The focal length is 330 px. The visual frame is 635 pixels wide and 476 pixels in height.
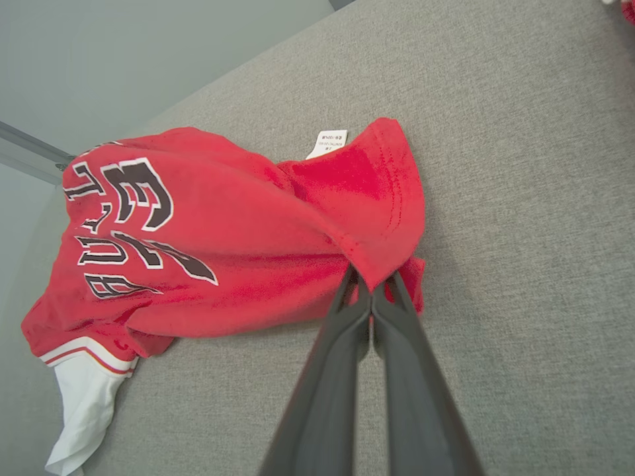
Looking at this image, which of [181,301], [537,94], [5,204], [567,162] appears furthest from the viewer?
[5,204]

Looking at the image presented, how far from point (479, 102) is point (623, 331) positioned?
5.81 inches

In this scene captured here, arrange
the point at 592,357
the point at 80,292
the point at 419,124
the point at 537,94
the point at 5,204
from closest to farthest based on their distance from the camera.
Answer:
the point at 592,357 → the point at 537,94 → the point at 419,124 → the point at 80,292 → the point at 5,204

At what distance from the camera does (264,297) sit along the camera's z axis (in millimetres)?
202

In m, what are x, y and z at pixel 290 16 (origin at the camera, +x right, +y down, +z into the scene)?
(-0.055, -0.453, 0.667)

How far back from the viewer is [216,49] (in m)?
0.748

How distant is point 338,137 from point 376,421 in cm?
19.0

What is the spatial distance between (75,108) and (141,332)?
919mm

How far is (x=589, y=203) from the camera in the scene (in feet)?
0.467

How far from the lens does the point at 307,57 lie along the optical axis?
0.323 meters

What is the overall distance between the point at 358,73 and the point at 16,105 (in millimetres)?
1064

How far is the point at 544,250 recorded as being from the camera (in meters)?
0.148

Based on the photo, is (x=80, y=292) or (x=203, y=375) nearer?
(x=203, y=375)

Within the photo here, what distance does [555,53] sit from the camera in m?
0.177

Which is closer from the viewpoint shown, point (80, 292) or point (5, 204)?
point (80, 292)

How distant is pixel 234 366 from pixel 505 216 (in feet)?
0.652

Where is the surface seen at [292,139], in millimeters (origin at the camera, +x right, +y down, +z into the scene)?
(-21, -82, 276)

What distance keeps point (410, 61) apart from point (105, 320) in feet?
1.074

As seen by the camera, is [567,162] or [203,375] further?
[203,375]

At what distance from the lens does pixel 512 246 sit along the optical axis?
156mm

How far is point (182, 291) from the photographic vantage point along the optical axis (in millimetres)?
245

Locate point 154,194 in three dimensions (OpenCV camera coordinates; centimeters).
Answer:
(-10.0, -2.7, 21.3)

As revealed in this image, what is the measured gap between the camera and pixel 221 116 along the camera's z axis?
0.364 meters
